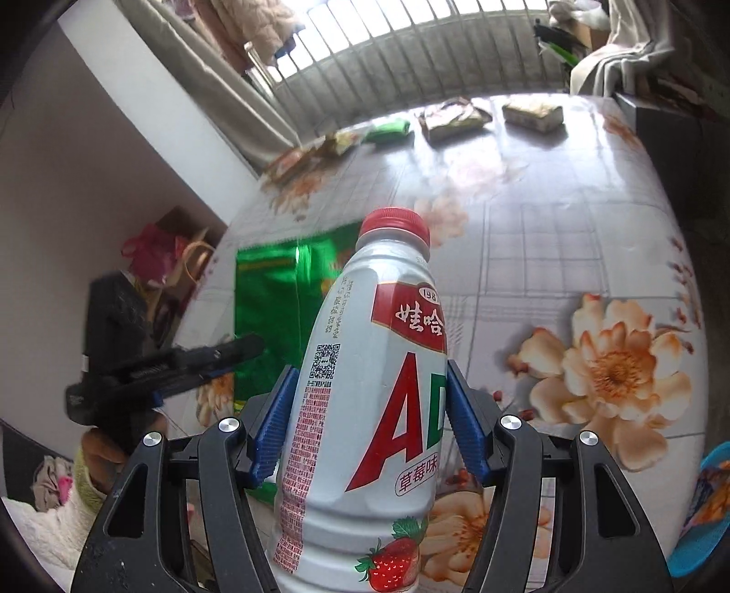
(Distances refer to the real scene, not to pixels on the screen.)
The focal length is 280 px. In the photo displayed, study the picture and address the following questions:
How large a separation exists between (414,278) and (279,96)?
2.521 m

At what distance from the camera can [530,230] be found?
0.204 metres

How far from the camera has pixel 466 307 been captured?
198 millimetres

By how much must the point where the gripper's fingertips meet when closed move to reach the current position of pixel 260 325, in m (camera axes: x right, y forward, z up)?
(-0.088, 0.076, 0.019)

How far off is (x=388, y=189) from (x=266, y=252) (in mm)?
173

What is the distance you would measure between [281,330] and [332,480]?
0.145 metres

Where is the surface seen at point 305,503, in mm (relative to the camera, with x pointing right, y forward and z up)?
(-20, 67, -61)

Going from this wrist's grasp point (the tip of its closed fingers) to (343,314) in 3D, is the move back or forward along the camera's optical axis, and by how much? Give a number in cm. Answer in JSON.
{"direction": "back", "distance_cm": 2.7}

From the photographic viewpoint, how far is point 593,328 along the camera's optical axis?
14.4cm

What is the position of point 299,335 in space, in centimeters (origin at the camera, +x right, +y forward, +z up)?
(-5.2, 19.7, -2.4)

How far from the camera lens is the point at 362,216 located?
30.5 centimetres

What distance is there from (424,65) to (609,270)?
2.033m

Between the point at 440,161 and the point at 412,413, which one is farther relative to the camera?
the point at 440,161

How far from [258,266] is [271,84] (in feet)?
7.904

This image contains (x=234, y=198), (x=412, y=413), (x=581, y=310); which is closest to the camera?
(x=412, y=413)

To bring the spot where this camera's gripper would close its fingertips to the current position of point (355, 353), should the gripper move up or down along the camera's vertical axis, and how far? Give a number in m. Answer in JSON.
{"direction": "up", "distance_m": 0.019}

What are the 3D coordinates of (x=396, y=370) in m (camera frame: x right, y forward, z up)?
(0.008, 0.090, -0.022)

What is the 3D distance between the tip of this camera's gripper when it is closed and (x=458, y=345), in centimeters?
8.1

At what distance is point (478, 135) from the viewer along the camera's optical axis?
30.5 cm

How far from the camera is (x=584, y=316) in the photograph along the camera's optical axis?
151 millimetres

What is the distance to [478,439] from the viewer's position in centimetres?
7.2

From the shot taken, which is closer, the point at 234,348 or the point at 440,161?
the point at 234,348

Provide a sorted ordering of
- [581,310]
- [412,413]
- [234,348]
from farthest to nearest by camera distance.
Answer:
[234,348]
[581,310]
[412,413]

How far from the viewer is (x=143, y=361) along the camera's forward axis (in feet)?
0.418

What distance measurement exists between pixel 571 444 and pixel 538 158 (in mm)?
295

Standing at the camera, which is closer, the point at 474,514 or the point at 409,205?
the point at 474,514

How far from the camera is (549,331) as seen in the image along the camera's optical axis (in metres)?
0.159
